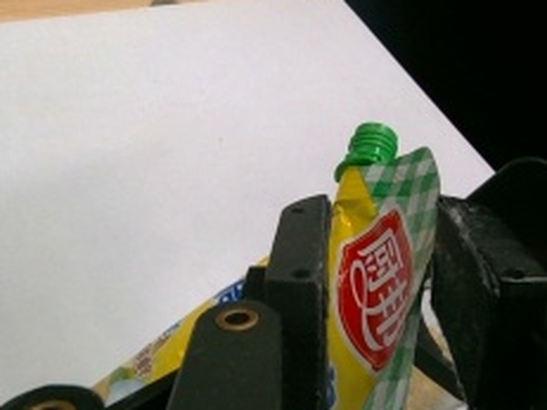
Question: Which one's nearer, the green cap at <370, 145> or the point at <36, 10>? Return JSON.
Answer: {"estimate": "green cap at <370, 145>"}

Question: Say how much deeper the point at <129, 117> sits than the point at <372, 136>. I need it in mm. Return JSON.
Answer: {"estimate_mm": 188}

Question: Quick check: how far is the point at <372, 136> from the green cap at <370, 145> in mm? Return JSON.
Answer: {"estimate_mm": 4}

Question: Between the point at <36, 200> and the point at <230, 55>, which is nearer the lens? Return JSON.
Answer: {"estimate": "point at <36, 200>"}

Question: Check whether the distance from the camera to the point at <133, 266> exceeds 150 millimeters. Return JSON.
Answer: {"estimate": true}

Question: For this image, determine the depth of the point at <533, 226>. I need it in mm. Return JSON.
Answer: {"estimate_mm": 286}

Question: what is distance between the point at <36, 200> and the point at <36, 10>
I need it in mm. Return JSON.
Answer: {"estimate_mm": 178}

